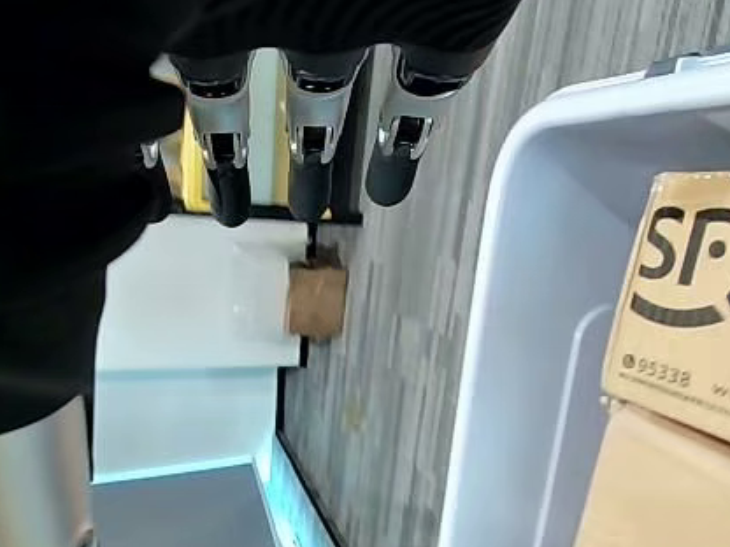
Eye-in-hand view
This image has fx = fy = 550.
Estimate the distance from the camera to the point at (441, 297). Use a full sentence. The point at (441, 297) sits 121.0 cm from the camera.
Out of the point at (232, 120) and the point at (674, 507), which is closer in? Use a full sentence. Of the two, the point at (232, 120) and the point at (674, 507), the one nearest the camera is the point at (232, 120).
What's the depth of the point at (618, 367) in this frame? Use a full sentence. The camera depth at the point at (618, 367) is 32.9 cm.
